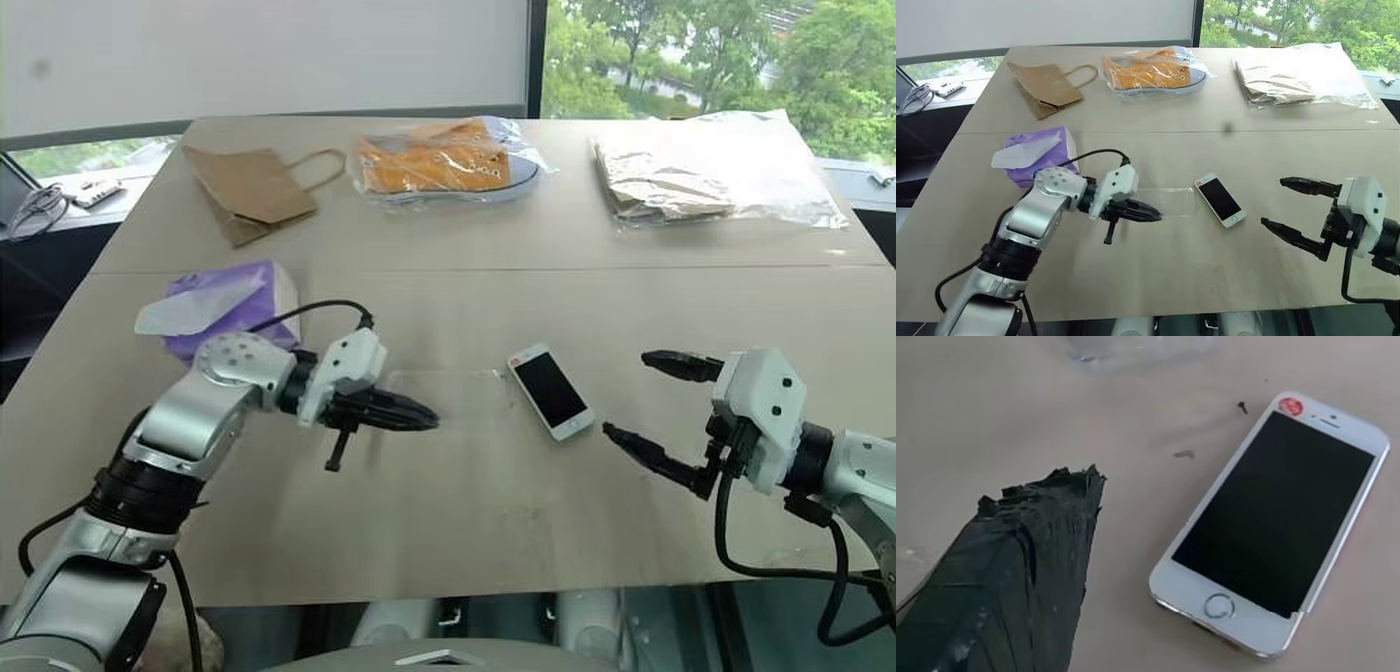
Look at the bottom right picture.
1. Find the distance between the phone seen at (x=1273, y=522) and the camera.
Approximately 226 mm.
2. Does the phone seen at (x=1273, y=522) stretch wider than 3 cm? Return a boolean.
True
